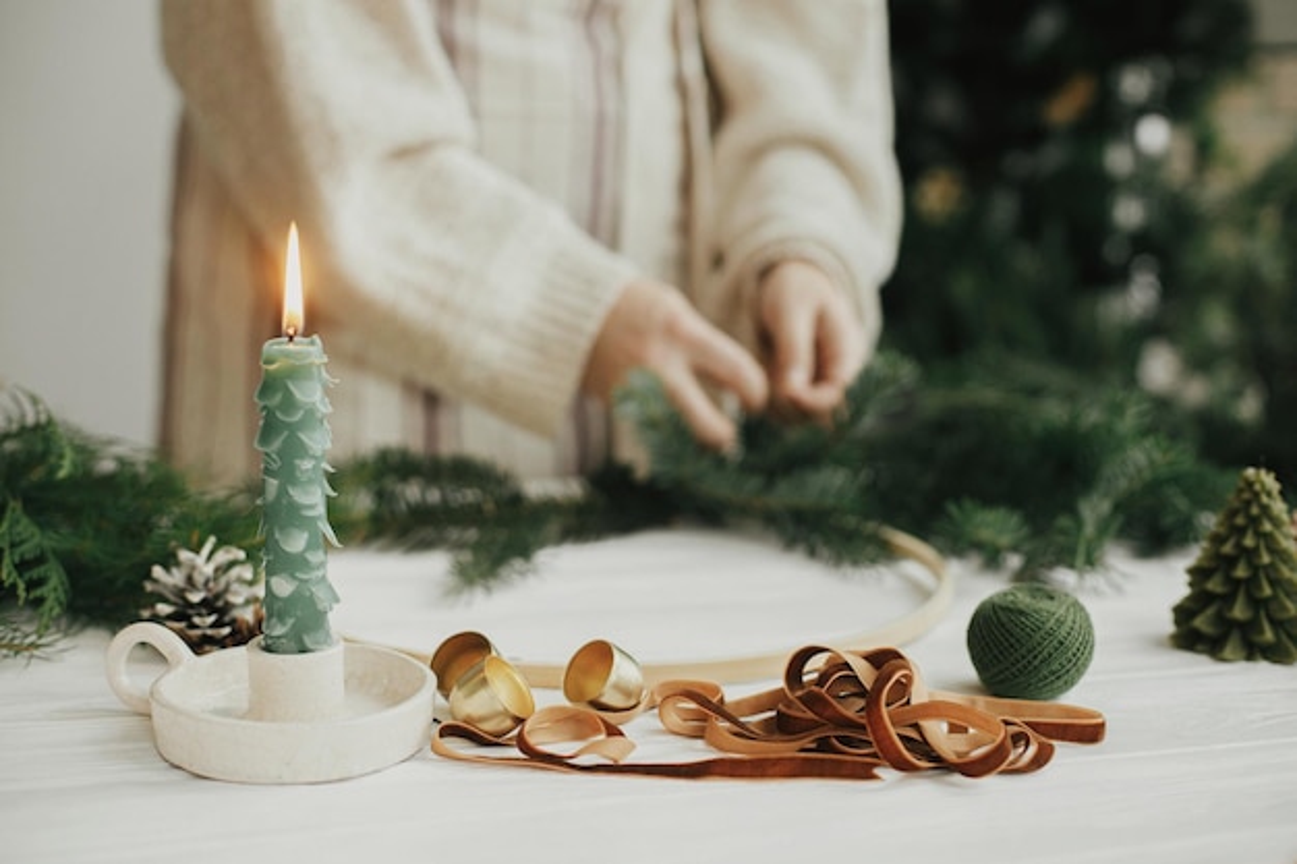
I'm curious how wide the pine cone is.

0.056m

Find the true width of the ball of green twine at 1030,641.

0.056m

I need the length of the green textured candle.

0.168m

depth of the coiled ribbon

0.877m

Measure the coiled ribbon at 800,728 to the ball of green twine at 1030,641, straight line.

0.113m

Along its longest axis, how long is the white ceramic candle holder?

0.131m

Estimate the distance between the camera and the wooden wreath hoop.

0.946m

please estimate depth for the green textured candle

0.819m

